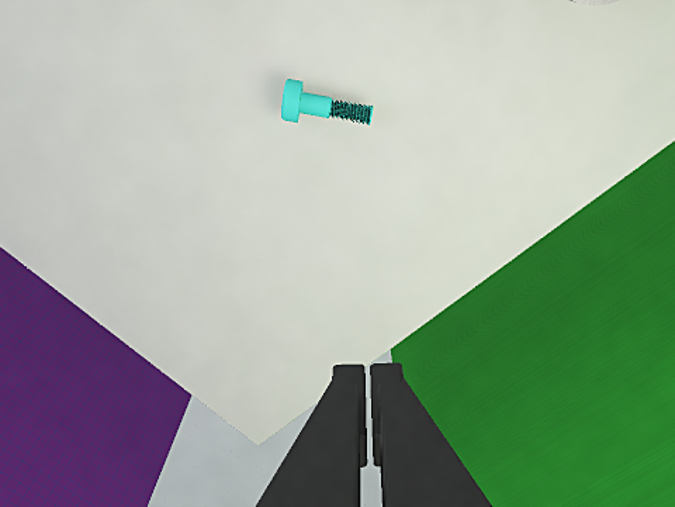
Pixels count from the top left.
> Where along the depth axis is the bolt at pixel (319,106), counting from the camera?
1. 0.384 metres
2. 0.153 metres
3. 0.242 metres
1. 0.384 metres
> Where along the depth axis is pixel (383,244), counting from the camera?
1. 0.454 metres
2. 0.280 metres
1. 0.454 metres
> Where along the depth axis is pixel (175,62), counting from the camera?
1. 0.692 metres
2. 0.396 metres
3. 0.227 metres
2. 0.396 metres
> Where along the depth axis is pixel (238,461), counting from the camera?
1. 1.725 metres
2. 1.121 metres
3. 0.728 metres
1. 1.725 metres
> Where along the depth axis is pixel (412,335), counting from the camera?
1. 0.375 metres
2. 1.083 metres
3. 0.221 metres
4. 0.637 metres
2. 1.083 metres
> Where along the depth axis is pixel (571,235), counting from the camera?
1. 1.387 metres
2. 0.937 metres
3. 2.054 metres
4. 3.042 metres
2. 0.937 metres
